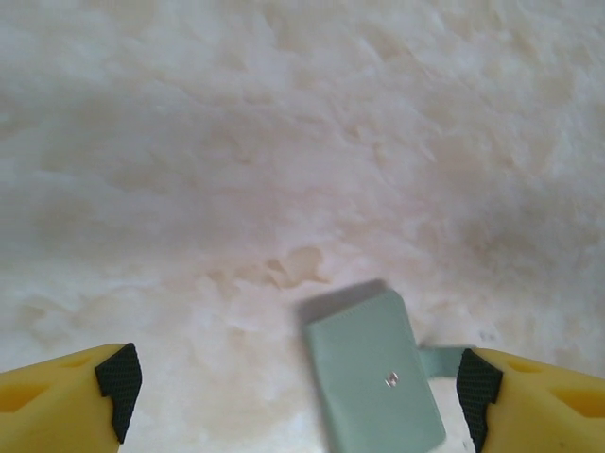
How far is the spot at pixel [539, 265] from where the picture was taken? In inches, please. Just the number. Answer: 12.4
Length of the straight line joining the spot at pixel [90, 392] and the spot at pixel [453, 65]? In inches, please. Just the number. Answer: 14.0
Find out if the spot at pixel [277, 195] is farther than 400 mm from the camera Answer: No.
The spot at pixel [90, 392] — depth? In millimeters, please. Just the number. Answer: 74
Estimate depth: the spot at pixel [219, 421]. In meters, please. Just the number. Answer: 0.211
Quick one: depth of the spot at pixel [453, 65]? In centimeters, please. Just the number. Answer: 32.4
